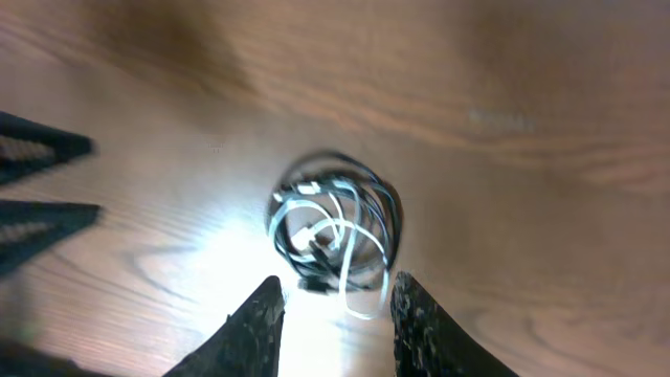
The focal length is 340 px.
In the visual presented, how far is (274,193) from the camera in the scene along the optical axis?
40.9 cm

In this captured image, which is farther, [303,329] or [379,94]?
[303,329]

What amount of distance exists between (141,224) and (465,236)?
39.6cm

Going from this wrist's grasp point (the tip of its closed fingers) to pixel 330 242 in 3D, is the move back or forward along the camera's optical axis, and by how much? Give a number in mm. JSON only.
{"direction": "forward", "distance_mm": 320}

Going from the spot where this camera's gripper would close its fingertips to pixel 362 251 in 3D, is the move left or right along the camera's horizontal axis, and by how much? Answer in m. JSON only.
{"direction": "right", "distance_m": 0.038}

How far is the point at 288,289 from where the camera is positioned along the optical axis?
42.3cm

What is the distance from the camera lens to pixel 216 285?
0.425 meters

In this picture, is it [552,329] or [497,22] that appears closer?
[497,22]

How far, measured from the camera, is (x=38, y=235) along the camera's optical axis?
0.209 metres

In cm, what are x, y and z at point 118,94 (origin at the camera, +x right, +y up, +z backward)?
(-25.3, 11.0, -40.1)

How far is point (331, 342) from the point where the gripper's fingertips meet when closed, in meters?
0.372

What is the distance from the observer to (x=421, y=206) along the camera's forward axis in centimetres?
40.6

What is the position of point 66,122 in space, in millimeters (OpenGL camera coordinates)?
(-320, 78, -406)

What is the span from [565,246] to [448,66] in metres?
0.258

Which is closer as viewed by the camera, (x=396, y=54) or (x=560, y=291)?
(x=396, y=54)

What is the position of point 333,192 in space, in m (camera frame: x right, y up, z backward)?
(0.002, -0.006, -0.406)

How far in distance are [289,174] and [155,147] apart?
16.5 centimetres

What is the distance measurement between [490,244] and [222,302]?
1.110ft

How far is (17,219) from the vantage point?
18.9 centimetres

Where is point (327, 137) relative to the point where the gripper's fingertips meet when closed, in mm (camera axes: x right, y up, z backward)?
(-5, 93, -305)

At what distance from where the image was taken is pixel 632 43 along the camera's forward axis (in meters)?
0.377

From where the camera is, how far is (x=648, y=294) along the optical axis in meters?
0.410

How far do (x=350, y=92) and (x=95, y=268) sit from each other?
1.266 ft

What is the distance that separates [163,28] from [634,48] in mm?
535

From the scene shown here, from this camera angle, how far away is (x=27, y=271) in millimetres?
430
